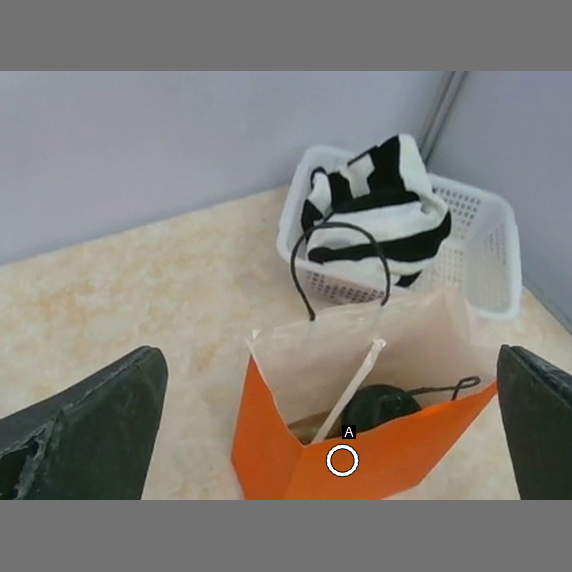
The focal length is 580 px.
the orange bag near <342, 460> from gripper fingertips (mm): 362
